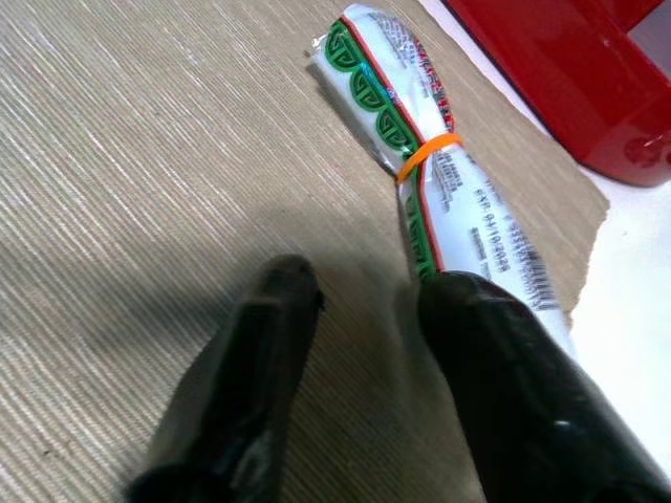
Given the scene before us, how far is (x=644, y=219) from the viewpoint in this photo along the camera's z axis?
9.09 inches

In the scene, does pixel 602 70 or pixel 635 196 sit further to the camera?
pixel 635 196

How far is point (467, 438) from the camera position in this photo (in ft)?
0.26

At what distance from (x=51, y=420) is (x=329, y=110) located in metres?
0.12

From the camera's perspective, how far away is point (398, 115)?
12.9 centimetres

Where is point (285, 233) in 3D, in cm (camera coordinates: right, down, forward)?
(-1.2, -0.4, 11.3)

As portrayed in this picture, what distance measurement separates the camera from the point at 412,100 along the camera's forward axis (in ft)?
0.42

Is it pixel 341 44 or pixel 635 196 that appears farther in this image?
pixel 635 196

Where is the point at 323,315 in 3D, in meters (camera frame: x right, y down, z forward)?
(-0.002, 0.017, 0.105)

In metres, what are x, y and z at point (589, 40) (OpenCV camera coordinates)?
(0.123, -0.098, 0.196)

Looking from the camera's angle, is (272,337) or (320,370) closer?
(272,337)

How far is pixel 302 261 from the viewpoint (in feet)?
0.35

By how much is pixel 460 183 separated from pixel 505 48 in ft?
0.48

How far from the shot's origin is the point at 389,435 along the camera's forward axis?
9.6cm

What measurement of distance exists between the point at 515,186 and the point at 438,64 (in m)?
0.07

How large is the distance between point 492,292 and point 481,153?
0.366 ft

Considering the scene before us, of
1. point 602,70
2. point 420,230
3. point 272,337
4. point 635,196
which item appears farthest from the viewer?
point 635,196

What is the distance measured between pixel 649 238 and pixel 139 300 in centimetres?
25.2

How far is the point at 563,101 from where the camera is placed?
0.21m

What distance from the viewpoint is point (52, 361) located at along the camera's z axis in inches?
3.07

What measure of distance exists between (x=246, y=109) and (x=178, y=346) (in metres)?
0.07

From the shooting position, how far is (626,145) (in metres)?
0.21

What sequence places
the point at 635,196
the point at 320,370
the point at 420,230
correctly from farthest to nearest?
1. the point at 635,196
2. the point at 420,230
3. the point at 320,370
